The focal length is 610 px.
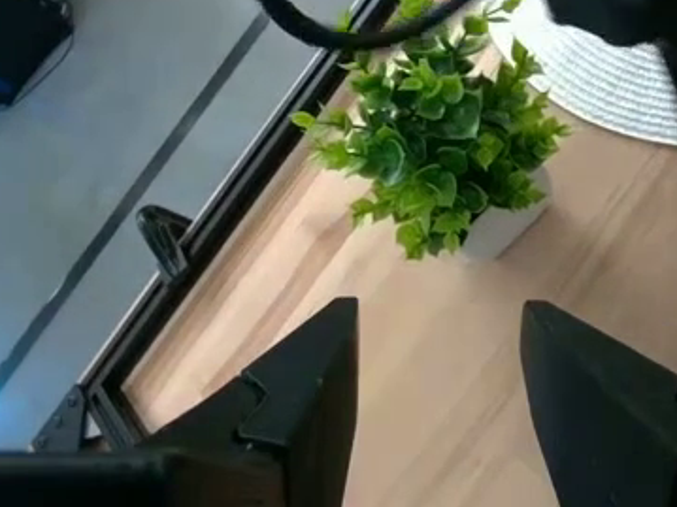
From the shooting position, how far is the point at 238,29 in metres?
2.060

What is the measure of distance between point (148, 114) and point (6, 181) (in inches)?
29.88

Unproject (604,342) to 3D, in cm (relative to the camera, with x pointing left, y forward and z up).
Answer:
(-3.8, 8.5, -1.3)

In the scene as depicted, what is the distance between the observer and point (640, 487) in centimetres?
6.6

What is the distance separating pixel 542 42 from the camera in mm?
391

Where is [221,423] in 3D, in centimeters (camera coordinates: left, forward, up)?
(1.2, 6.4, -1.7)

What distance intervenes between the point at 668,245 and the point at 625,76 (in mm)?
111

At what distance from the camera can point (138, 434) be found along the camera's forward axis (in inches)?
18.45

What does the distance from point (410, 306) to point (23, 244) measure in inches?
88.76

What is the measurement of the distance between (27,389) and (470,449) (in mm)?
2017

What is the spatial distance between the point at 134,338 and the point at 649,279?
0.378 m

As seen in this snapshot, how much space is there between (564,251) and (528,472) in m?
0.124

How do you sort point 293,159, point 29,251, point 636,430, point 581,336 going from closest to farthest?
1. point 636,430
2. point 581,336
3. point 293,159
4. point 29,251

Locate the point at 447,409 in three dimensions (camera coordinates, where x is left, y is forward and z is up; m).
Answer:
(-0.065, 0.357, -0.091)

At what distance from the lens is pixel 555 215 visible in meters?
0.355

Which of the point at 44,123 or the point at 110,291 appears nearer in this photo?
the point at 110,291

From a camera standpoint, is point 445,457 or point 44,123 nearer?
point 445,457

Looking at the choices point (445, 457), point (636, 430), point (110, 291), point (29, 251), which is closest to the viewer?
point (636, 430)

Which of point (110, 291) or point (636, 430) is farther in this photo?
point (110, 291)

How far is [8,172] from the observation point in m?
2.526

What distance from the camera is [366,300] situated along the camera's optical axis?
410 mm

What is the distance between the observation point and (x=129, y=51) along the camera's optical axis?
2.352 meters

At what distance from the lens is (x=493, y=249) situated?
0.356m
